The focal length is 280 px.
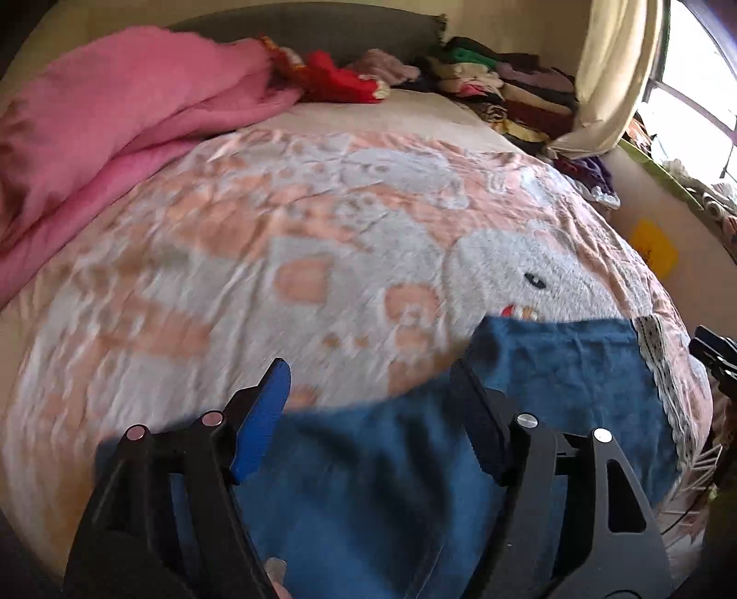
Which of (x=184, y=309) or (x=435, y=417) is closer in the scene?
(x=435, y=417)

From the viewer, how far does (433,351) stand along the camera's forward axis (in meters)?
0.203

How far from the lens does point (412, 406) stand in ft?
0.512

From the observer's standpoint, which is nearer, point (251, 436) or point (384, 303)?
point (251, 436)

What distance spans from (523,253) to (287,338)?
0.285 m

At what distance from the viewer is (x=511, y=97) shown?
3.999 feet

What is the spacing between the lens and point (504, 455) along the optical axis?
62 millimetres

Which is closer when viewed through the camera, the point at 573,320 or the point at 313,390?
the point at 313,390

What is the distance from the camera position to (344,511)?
117mm

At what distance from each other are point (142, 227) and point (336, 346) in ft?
0.901

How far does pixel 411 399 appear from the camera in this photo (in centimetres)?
15.9

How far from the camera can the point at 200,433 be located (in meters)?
0.063

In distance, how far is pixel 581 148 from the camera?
1.112 m

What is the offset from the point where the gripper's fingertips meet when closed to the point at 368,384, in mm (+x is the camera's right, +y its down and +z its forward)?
(1, 24, 50)

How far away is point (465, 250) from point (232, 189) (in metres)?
0.287

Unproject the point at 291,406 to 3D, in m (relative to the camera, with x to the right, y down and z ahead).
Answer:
(-0.047, 0.070, 0.164)

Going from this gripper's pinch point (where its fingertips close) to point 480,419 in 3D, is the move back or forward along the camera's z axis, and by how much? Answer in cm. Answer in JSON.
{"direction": "back", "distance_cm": 5.0}

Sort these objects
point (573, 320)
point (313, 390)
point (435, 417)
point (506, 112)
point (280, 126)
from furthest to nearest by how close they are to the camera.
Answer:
point (506, 112)
point (280, 126)
point (573, 320)
point (313, 390)
point (435, 417)

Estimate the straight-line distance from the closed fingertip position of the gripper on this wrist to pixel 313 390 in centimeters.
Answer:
6.1

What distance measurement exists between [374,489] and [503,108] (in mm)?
1783

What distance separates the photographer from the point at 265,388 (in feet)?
0.299

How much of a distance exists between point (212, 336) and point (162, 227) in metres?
0.167

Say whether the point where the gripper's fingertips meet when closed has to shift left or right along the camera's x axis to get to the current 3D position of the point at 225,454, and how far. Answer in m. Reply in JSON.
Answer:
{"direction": "left", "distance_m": 0.039}

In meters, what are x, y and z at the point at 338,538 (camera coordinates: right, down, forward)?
(-0.015, 0.127, 0.107)

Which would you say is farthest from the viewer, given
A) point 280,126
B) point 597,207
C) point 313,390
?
point 597,207

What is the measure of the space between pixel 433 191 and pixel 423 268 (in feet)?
0.543

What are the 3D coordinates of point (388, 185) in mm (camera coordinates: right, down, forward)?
(28, -145, 357)
